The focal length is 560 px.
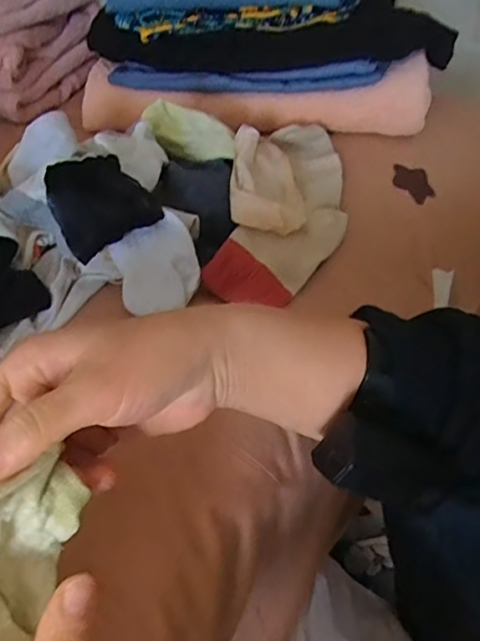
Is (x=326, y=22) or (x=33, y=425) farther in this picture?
(x=326, y=22)

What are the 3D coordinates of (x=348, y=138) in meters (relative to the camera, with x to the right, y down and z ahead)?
(0.102, -0.173, 0.534)

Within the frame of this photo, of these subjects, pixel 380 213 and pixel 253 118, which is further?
pixel 253 118

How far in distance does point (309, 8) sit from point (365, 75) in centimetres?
7.7

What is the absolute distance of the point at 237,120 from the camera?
552 mm

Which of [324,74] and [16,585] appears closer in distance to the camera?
[16,585]

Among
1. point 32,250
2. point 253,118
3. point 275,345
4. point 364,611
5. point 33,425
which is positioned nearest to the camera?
point 33,425

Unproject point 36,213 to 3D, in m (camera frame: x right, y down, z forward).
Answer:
(-0.144, -0.075, 0.385)

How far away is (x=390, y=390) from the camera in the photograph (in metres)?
0.289

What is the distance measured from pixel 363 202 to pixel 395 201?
3.8 centimetres

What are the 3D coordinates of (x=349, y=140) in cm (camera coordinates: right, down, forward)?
(10.3, -17.1, 53.2)

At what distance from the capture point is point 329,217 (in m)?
0.450

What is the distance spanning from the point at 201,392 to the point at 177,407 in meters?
0.014

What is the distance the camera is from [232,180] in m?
0.432

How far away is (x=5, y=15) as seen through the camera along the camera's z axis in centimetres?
54.9

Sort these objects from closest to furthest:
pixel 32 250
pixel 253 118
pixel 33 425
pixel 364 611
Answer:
pixel 33 425 < pixel 32 250 < pixel 364 611 < pixel 253 118

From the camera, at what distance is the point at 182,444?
0.327 m

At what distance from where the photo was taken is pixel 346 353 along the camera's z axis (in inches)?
11.22

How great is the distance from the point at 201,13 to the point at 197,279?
0.283 metres

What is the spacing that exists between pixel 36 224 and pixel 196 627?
0.280 m

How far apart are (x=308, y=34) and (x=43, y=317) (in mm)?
355

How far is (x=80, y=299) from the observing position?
397 mm

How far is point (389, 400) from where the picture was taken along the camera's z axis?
11.34 inches
